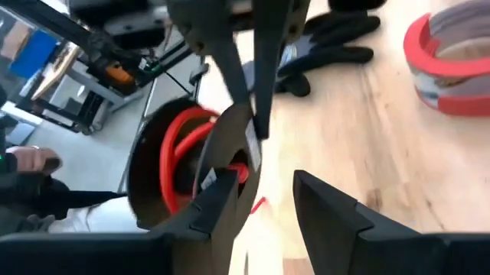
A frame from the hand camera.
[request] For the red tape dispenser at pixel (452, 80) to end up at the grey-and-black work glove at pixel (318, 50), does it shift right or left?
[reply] Left
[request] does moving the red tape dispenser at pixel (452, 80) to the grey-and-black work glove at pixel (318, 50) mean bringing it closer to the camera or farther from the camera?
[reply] Farther
